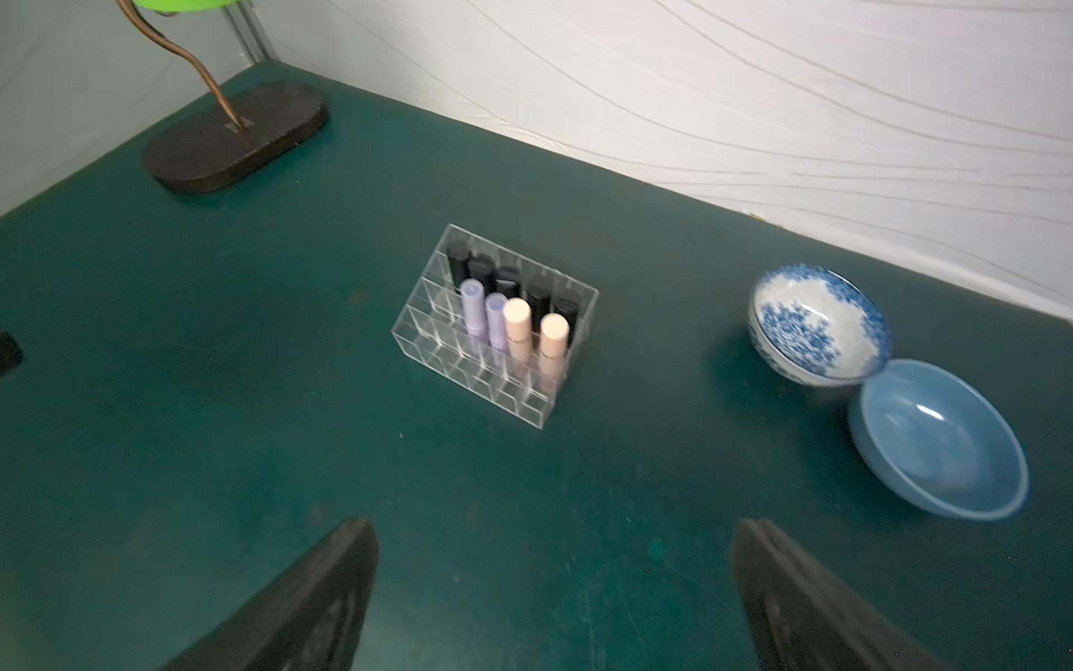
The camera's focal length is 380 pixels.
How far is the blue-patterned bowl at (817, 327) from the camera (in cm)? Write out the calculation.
Actual span ≈ 12.6 cm
Edge pixels: (749, 325), (887, 325)
Span in the image = 887 - 749 = 138 px
Depth = focal length · actual span / span in the image = 380 · 12.6 / 138 = 34.7 cm
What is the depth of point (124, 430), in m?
0.306
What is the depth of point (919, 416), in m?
0.337
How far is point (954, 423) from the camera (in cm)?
32.8
